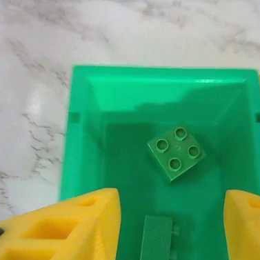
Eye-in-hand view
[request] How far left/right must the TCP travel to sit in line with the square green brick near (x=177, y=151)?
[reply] right: 0.002 m
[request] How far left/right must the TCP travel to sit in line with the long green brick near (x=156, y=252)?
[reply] left: 0.010 m
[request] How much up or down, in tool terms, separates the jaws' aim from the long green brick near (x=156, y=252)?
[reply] down: 0.089 m
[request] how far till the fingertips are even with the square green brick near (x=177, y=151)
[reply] ~0.088 m
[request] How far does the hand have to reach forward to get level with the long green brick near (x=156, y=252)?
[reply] ~0.041 m
